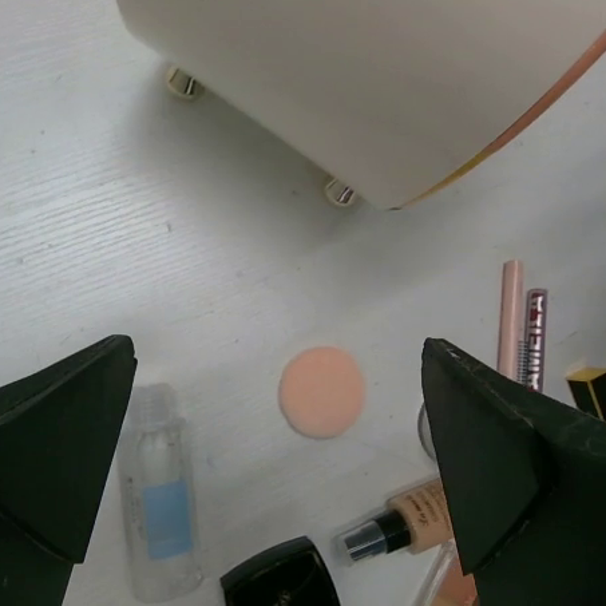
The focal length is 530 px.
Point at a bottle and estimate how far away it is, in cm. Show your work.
Location: (153, 458)
Endpoints: (121, 498), (190, 490)
Size in the image = sqrt((190 - 121)**2 + (498 - 490)**2) = 69 px
Physical size ~ 3.8 cm
Depth = focal length * physical size / size in the image = 530 * 3.8 / 69 = 29.2 cm
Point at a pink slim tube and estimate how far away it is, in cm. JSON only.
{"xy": [513, 270], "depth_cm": 40.3}
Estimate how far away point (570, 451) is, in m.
0.070
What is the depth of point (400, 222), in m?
0.387
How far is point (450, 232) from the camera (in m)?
0.398
